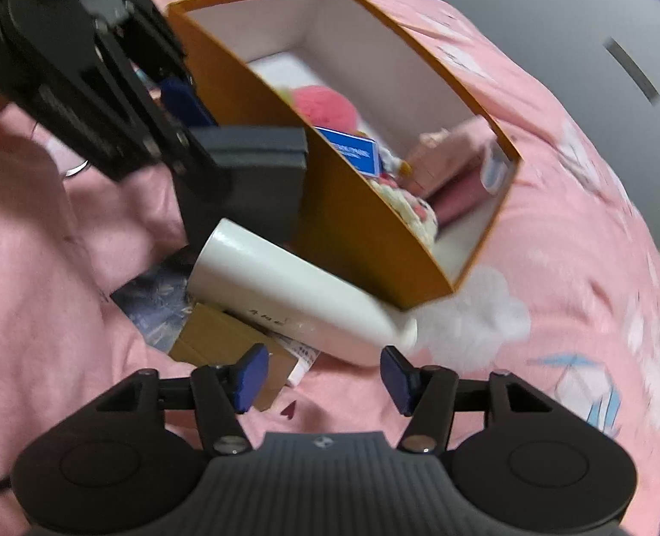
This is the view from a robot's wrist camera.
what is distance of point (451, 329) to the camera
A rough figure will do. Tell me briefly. 25 cm or so.
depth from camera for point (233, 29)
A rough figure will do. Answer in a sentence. It's 25 cm away.
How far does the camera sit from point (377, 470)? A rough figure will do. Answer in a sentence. The depth is 5 cm.
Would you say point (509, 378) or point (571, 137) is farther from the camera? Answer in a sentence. Point (571, 137) is further away.
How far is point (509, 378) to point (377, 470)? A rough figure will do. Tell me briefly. About 6 cm apart.
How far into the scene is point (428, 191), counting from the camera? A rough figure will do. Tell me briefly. About 32 cm from the camera.
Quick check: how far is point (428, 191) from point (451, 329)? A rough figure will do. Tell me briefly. Around 15 cm.
